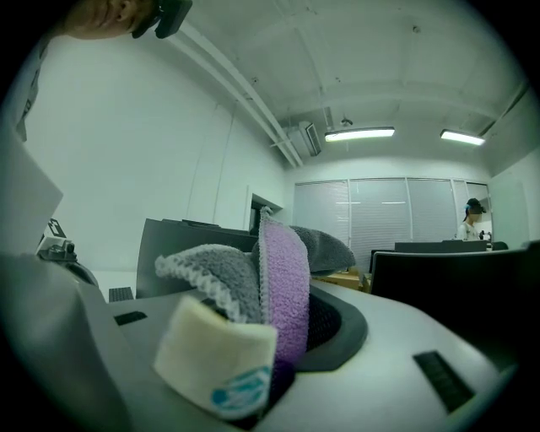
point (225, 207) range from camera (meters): 1.58
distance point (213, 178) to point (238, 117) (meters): 1.19
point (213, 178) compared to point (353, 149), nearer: point (213, 178)
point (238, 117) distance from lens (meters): 1.73
